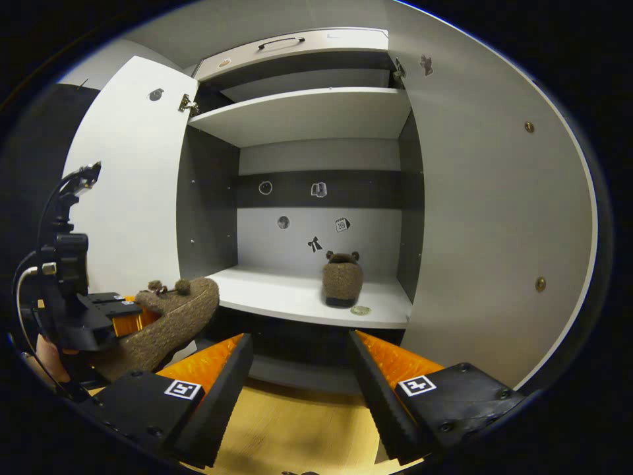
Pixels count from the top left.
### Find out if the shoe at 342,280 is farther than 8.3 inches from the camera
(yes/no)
Yes.

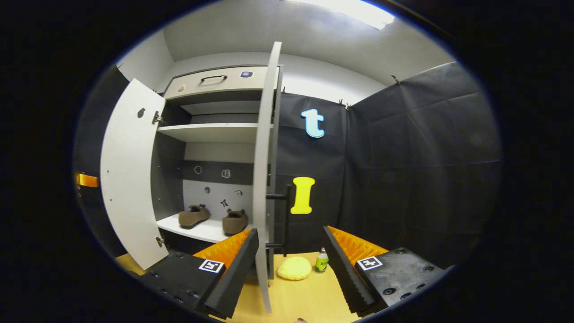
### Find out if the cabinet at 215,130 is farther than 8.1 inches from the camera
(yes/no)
Yes.

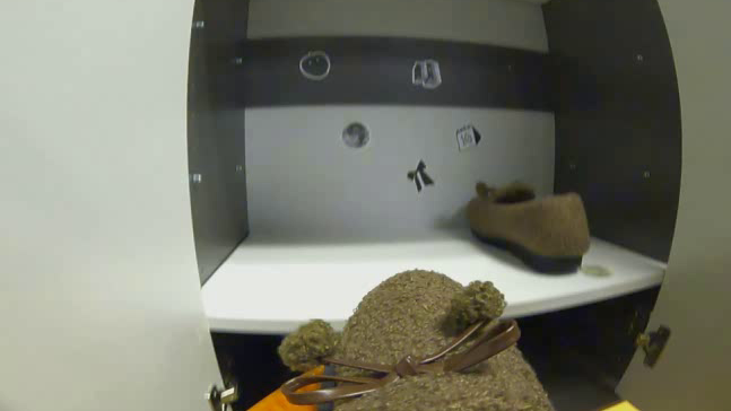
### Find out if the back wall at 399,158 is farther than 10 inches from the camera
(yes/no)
Yes.

